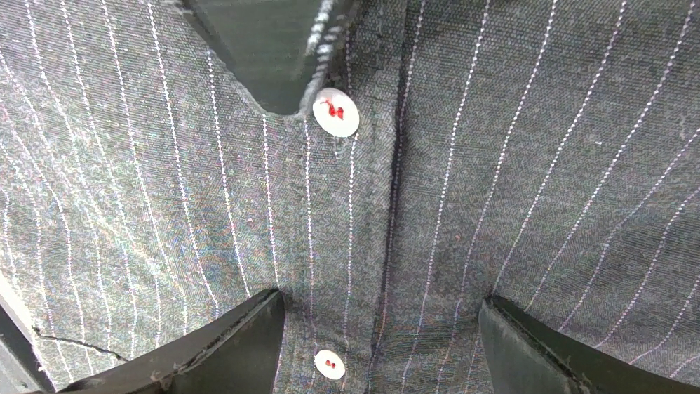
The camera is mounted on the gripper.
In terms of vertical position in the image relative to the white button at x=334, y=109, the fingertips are further down.
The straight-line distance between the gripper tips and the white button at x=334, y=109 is 6.9 centimetres.
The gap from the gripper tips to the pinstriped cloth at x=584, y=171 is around 7.4 centimetres.
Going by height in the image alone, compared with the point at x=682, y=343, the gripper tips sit higher.
